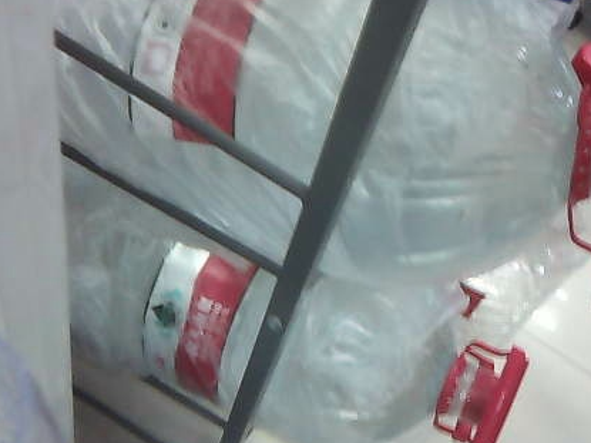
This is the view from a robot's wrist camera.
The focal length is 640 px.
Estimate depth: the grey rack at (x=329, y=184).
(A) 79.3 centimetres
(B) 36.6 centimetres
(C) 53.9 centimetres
(B)
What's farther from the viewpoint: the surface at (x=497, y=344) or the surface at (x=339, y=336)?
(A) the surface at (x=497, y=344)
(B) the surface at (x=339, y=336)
(A)
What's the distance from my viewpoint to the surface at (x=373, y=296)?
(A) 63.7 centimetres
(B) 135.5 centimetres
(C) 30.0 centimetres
(A)
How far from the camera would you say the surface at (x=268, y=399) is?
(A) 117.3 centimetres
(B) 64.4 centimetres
(B)
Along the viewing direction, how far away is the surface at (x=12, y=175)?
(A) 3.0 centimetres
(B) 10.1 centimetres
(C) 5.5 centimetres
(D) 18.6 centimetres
(D)
